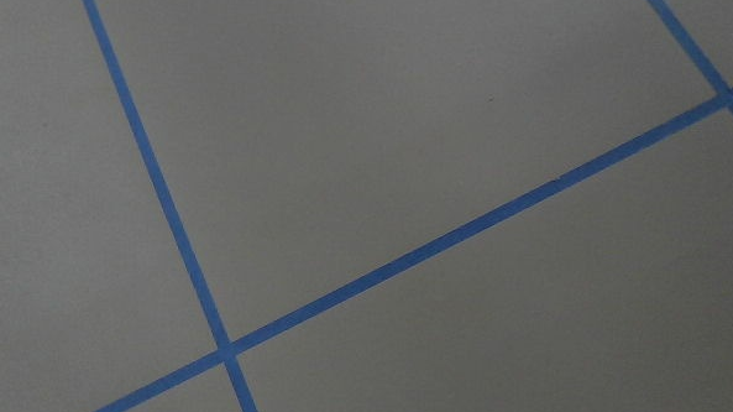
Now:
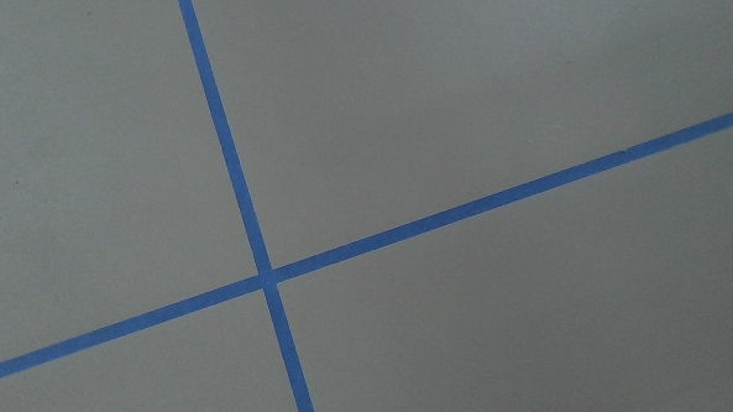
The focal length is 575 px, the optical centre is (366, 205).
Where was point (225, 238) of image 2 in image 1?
[184, 318]
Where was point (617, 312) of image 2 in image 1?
[569, 342]
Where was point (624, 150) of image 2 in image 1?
[557, 177]
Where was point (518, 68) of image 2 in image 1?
[443, 112]
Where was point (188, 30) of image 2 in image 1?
[132, 124]
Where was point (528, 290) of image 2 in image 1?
[477, 331]
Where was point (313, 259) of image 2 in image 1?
[267, 327]
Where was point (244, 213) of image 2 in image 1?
[199, 292]
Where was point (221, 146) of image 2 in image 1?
[172, 230]
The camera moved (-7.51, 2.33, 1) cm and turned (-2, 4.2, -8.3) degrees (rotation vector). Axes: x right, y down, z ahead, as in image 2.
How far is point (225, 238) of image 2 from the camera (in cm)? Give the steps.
Same point in image 1: (184, 318)
Lens distortion: small
Without the rotation = (184, 318) rotated by (2, -4.2, 8.3) degrees = (124, 269)
Parallax in x = 124 − 225 = -101 px
Pixels from centre = 124 − 366 = -242 px
Depth = (focal length × move right − pixels from centre × move ahead) / parallax = (575 × (-7.51) − (-242) × 1) / (-101) = (-4318.25 − (-242)) / (-101) = -4076.25 / (-101) = 40.4 cm
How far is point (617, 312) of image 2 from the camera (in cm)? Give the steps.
Same point in image 1: (569, 342)
Lens distortion: small
Without the rotation = (569, 342) rotated by (2, -4.2, 8.3) degrees = (502, 342)
Parallax in x = 502 − 617 = -115 px
Pixels from centre = 502 − 366 = 136 px
Depth = (focal length × move right − pixels from centre × move ahead) / parallax = (575 × (-7.51) − 136 × 1) / (-115) = (-4318.25 − 136) / (-115) = -4454.25 / (-115) = 38.7 cm
